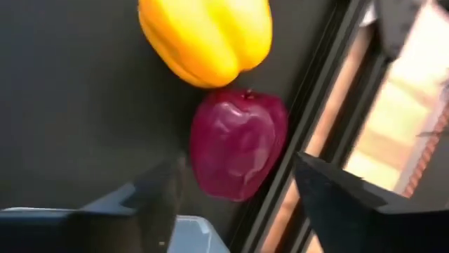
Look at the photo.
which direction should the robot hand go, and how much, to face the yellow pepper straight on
Left by 2.0 centimetres; up by 5.9 centimetres.

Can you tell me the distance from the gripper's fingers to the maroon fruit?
3.8 centimetres.

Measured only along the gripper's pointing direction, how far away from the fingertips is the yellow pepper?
4.1 centimetres.

